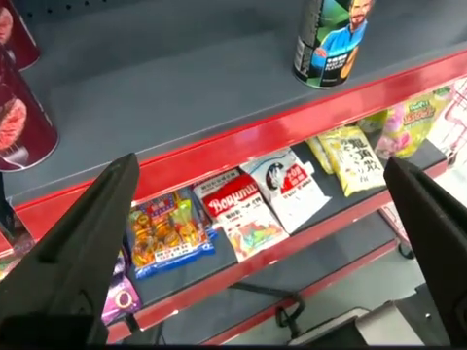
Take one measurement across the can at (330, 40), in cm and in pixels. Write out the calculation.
Real span ≈ 6.2 cm
Edges: (299, 35), (358, 46)
Apparent span = √((358 - 299)² + (46 - 35)²) = 60 px
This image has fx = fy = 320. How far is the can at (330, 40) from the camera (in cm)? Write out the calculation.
Depth = focal length × real span / apparent span = 320 × 6.2 / 60 = 33.1 cm
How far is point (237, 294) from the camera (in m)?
1.01
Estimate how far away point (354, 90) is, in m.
0.36
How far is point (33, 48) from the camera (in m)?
0.38
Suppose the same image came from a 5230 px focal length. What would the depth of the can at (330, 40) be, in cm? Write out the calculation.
Depth = focal length × real span / apparent span = 5230 × 6.2 / 60 = 540.4 cm
